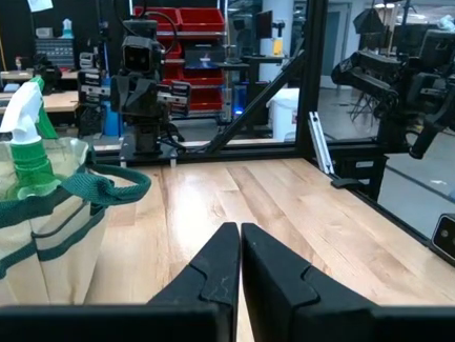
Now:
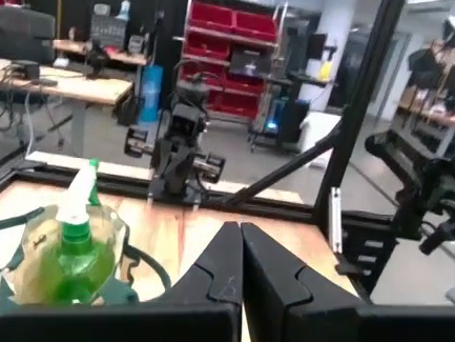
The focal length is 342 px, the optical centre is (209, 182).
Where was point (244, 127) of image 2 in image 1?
[212, 121]
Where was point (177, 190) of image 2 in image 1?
[150, 149]
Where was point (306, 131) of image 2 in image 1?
[273, 109]
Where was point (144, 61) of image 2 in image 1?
[98, 75]
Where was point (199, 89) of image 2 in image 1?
[146, 22]
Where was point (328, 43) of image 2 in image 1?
[275, 20]
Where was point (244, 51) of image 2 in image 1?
[195, 45]
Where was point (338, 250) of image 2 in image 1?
[331, 172]
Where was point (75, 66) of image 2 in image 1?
hidden
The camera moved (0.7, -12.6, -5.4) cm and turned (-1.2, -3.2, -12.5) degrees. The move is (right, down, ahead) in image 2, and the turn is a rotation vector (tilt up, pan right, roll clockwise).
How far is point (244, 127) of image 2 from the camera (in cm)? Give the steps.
In image 1: (212, 121)
Lens distortion: small
Corrected for the turn = (212, 121) rotated by (1.2, 3.2, 12.5) degrees = (245, 118)
Parallax in y = 118 - 127 = -9 px, too small to triangulate
Estimated depth ~ 479.6 cm
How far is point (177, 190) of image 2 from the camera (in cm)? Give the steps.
In image 1: (150, 149)
Lens distortion: small
Corrected for the turn = (150, 149) rotated by (1.2, 3.2, 12.5) degrees = (178, 132)
Parallax in y = 132 - 190 = -58 px
Pixels from centre = 132 - 182 = -50 px
Depth = (focal length * move down - pixels from centre * move ahead) / parallax = (342 * (-12.6) - (-50) * (-5.4)) / (-58) = (-4309.2 - 270) / (-58) = -4579.2 / (-58) = 79.0 cm
